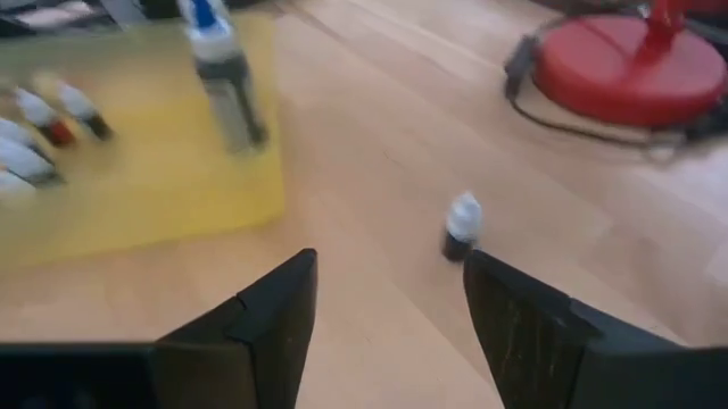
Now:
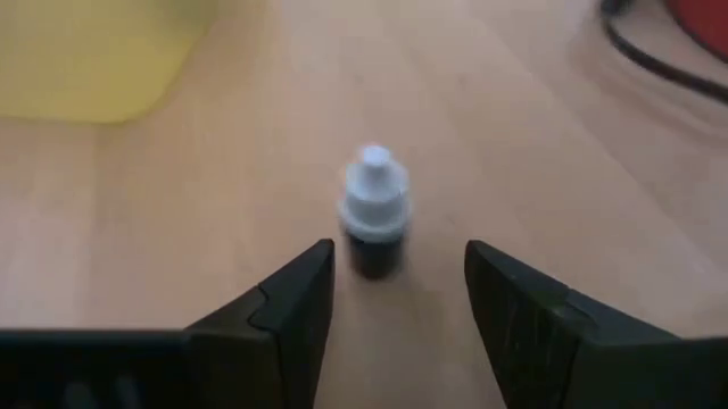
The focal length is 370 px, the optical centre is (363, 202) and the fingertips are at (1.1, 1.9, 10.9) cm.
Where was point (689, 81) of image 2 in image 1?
[577, 131]
